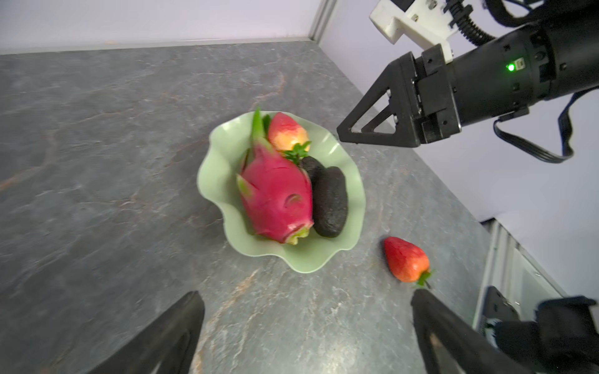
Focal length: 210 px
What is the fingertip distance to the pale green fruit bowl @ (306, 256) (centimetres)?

Close to 16.1 centimetres.

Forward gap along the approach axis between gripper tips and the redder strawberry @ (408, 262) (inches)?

About 6.6 inches, forward only.

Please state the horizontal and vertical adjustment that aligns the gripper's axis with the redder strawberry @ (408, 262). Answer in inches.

To line the gripper up with the redder strawberry @ (408, 262) in its own frame, it should move 6.4 inches to the right and 6.0 inches down.

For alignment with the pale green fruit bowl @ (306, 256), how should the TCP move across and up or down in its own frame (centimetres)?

Shift 0.8 centimetres to the right and 9.8 centimetres down.

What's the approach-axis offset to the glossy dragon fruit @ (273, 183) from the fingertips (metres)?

About 0.148 metres along the axis.

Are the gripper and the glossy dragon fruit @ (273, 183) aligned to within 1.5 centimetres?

No.

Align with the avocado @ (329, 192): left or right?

The answer is right.

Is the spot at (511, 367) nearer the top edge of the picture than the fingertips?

No.

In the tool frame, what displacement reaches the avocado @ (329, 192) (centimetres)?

Measured from the fingertips in the gripper's own frame, the avocado @ (329, 192) lies 3.9 centimetres to the right, 4.4 centimetres down and 17.8 centimetres forward.

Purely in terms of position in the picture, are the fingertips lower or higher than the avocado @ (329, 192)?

In the picture, the fingertips appear lower than the avocado @ (329, 192).

